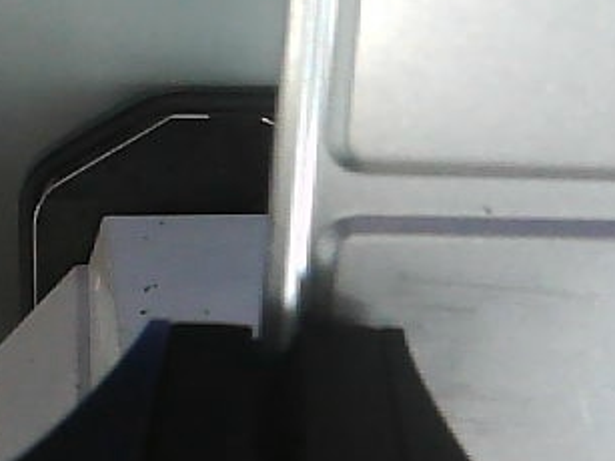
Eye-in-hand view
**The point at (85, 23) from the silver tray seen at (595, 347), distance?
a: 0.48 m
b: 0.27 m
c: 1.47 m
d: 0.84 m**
d

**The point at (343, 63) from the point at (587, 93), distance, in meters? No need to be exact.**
0.03 m.

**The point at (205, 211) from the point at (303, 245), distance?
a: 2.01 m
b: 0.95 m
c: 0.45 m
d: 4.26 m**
b

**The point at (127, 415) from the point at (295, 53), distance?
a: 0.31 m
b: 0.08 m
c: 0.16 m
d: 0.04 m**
d

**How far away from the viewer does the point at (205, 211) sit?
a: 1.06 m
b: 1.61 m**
a

